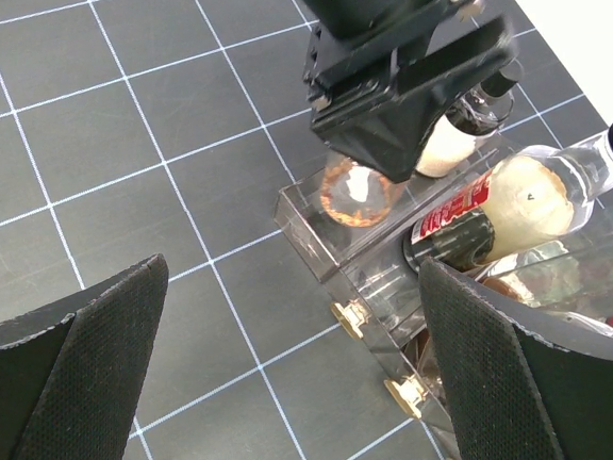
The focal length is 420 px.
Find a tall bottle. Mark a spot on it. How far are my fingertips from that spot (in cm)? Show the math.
Where the fingertips would meet: at (291, 268), depth ≈ 14.9 cm
Tall bottle: at (535, 197), depth ≈ 26.3 cm
Forward = object depth - fingertip depth = 26.3 - 14.9 = 11.4 cm
Right of the fingertips ≈ 15.3 cm
Down from the fingertips ≈ -3.1 cm
Straight-line distance = sqrt(forward^2 + right^2 + down^2) = sqrt(11.4^2 + 15.3^2 + (-3.1)^2) = 19.3 cm
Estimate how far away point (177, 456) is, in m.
0.334
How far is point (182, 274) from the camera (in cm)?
37.9
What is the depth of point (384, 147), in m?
0.239
